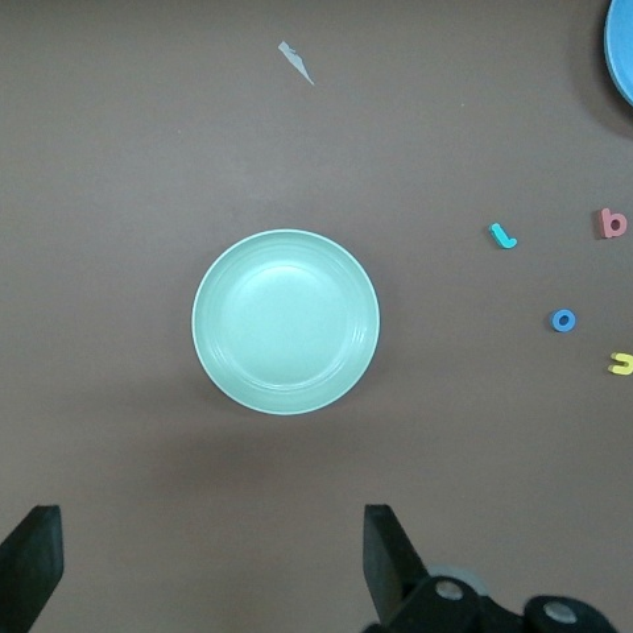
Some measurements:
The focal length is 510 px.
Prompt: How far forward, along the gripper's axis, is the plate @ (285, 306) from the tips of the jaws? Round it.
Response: Close to 40 cm.

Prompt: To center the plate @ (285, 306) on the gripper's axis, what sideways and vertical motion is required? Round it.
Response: Go 5 cm right and 4 cm up.

